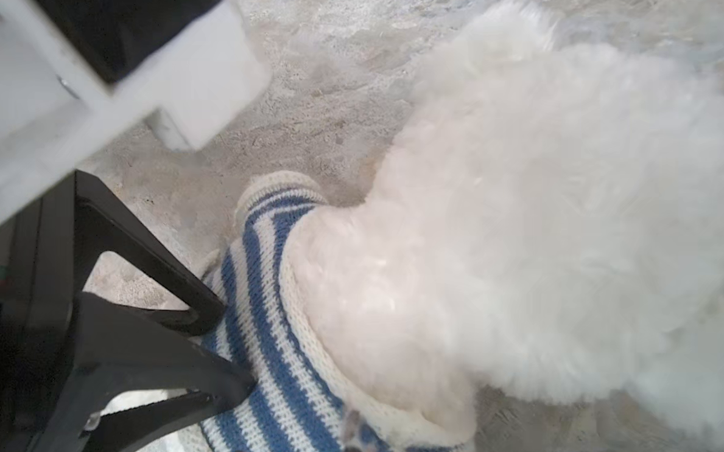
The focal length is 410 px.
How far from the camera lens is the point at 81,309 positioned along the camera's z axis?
8.4 cm

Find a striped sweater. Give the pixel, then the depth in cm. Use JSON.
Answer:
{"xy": [293, 384], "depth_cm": 14.1}

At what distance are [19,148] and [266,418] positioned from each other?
11.2 cm

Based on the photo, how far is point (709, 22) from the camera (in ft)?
0.874

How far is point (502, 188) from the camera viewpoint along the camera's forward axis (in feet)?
0.453

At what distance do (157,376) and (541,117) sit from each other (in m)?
0.134

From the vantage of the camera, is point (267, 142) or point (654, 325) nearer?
point (654, 325)

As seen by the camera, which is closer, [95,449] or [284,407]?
[95,449]

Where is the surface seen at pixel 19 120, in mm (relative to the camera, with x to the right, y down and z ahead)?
(-68, -20, 71)

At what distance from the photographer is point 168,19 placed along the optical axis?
72 mm

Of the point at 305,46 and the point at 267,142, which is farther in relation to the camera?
the point at 305,46

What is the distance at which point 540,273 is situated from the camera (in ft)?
0.422

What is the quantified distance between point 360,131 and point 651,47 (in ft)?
0.540

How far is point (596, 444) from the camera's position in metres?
0.194

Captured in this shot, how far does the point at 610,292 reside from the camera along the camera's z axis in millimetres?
122

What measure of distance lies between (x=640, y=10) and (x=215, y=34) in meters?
0.285

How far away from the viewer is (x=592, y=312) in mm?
123

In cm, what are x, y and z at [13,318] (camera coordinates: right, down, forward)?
(-7.2, 1.8, 7.3)
